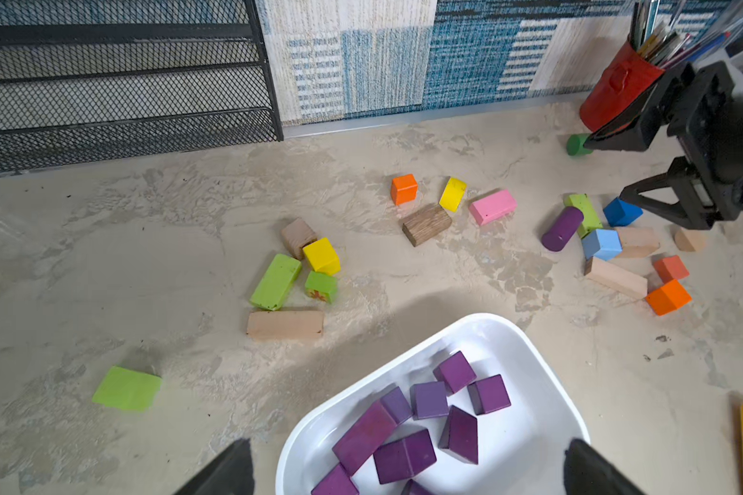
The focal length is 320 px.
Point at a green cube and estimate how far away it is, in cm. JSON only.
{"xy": [578, 201], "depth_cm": 44.8}
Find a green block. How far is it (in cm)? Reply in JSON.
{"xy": [127, 390], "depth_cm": 27.4}
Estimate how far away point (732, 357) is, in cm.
39.5
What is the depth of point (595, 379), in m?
0.36
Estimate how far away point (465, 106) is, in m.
0.56
